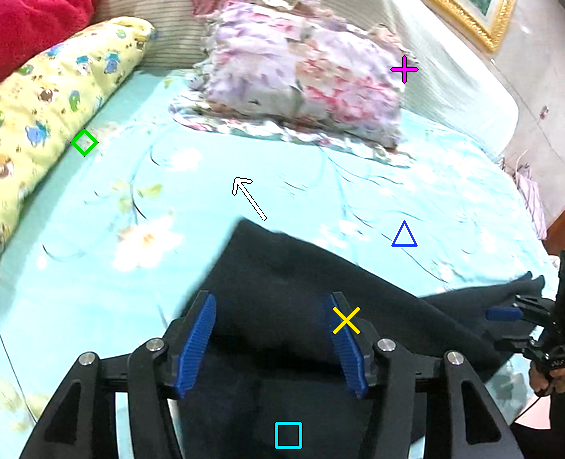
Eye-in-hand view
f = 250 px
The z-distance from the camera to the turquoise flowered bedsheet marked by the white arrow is 0.282 meters.
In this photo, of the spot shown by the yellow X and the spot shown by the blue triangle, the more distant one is the spot shown by the blue triangle.
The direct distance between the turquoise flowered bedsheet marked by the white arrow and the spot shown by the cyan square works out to 0.262 meters.
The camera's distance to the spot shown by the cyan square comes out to 0.133 meters.
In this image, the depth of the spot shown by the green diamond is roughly 0.245 meters.
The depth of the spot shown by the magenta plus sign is 0.405 meters.
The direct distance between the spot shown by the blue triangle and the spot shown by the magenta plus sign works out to 0.373 meters.
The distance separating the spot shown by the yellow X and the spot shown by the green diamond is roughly 0.371 meters.
